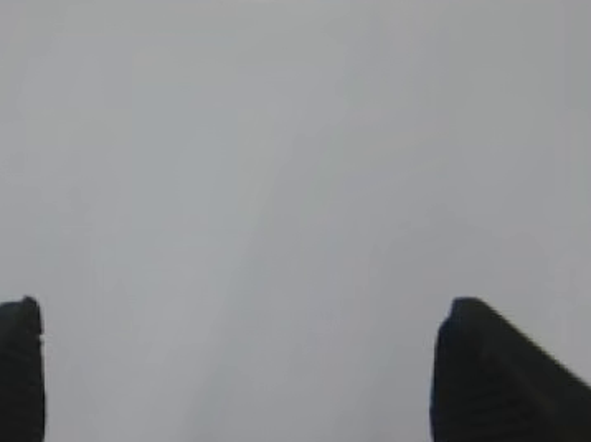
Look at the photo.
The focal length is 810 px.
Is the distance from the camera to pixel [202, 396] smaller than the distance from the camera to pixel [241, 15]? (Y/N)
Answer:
Y
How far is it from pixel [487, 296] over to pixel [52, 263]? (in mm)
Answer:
Roughly 200 millimetres
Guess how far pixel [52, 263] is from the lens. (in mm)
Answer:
Roughly 374 millimetres
